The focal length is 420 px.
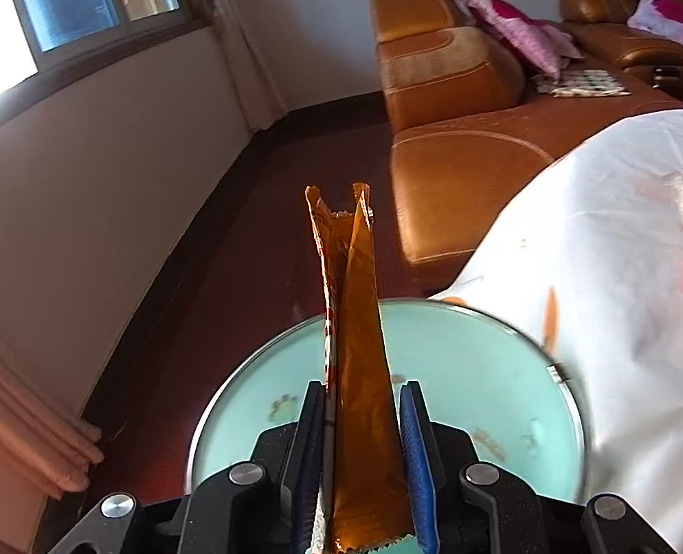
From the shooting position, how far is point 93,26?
1244 mm

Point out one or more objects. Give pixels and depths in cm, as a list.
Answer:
- green bin [499,389]: 26.6 cm

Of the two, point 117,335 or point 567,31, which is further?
point 567,31

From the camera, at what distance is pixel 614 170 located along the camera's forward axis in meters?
0.320

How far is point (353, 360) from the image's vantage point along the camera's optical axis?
4.89 inches

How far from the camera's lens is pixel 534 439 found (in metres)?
0.241

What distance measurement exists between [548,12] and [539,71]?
1.340 metres

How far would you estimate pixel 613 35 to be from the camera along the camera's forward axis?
147.6 centimetres

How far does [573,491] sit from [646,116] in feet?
1.539

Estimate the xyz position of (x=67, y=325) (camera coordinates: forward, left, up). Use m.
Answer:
(1.005, 0.769, -0.127)

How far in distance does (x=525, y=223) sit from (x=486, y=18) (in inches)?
45.22

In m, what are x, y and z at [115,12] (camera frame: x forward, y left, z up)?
(1.328, 0.956, 1.108)

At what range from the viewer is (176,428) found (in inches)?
40.64

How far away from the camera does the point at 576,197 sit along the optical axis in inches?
12.08

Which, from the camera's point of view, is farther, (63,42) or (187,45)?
(187,45)

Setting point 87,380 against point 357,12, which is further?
point 357,12

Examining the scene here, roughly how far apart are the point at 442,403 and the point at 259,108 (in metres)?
2.383

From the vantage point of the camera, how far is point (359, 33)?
2.290m
